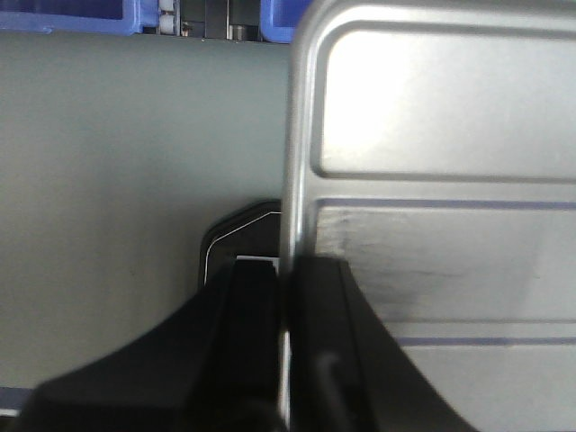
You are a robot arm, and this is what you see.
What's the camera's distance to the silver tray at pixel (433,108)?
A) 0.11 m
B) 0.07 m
A
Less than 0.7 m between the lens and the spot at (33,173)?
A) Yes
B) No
B
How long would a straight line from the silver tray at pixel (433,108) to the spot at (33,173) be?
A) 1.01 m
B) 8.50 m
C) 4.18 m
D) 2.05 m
A
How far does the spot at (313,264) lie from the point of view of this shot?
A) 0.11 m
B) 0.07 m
A
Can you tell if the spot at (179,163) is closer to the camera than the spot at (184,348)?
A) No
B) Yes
A
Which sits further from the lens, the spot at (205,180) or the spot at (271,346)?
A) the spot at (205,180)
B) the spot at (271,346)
A
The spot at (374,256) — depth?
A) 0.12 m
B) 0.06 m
A
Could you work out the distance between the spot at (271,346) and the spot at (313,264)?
0.03 m.
